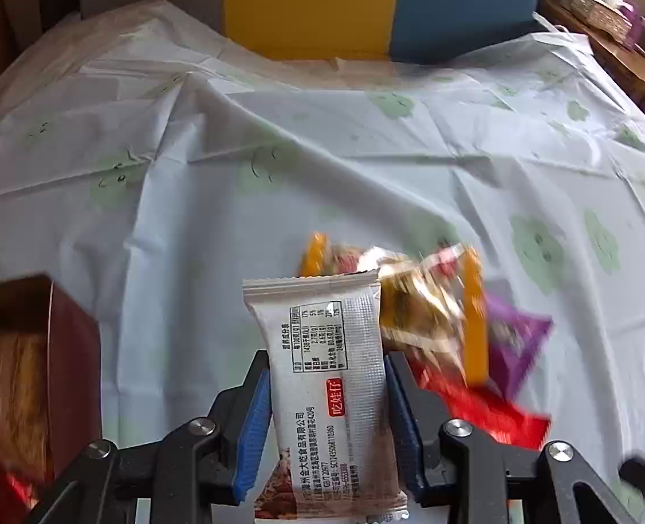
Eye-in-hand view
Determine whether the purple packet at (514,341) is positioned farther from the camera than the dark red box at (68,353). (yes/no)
Yes.

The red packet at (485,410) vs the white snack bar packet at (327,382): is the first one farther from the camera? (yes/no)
Yes.

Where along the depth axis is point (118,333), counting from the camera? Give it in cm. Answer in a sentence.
The distance from the camera to point (118,333) comes out to 18.1cm.

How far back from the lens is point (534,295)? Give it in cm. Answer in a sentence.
Relative to the camera, point (534,295) sits at a depth of 21.7cm.

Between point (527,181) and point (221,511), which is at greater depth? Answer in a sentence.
Comparing point (221,511) and point (527,181), the more distant object is point (527,181).

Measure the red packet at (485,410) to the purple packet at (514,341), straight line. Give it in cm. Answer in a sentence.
Between the red packet at (485,410) and the purple packet at (514,341), the distance is 4.0cm.

